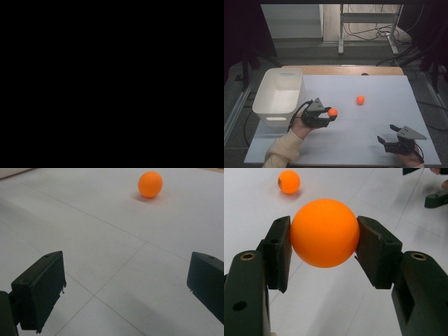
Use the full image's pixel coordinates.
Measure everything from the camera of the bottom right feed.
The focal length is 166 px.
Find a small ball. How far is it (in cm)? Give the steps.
Position in the image: (290, 181)
Opposite edges: (289, 170), (289, 194)
Apparent span = 194 - 170 = 24 px
Actual span ≈ 4.0 cm
Depth = focal length · actual span / apparent span = 166 · 4.0 / 24 = 27.7 cm
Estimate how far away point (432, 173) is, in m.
0.377
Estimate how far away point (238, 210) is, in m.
0.278
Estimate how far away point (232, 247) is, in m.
0.239
